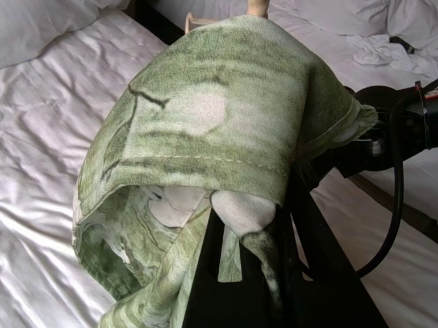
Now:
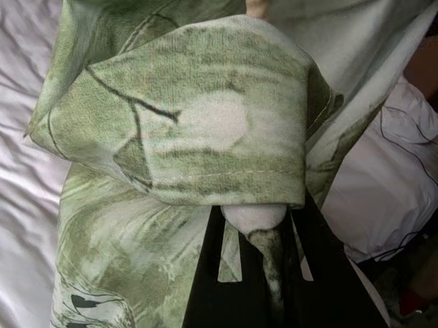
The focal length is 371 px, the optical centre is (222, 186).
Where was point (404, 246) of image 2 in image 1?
out of view
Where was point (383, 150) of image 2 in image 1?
out of view
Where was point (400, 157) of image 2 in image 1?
out of view
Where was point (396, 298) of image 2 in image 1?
out of view
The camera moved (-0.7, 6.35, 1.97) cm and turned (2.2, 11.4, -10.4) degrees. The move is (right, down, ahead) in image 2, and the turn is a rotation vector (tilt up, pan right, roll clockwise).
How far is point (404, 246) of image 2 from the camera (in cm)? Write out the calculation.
Same point in image 1: out of view, so can't triangulate
Depth by eye ≈ 118.3 cm
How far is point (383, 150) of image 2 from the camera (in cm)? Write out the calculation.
Same point in image 1: out of view, so can't triangulate
Depth by eye ≈ 120.8 cm
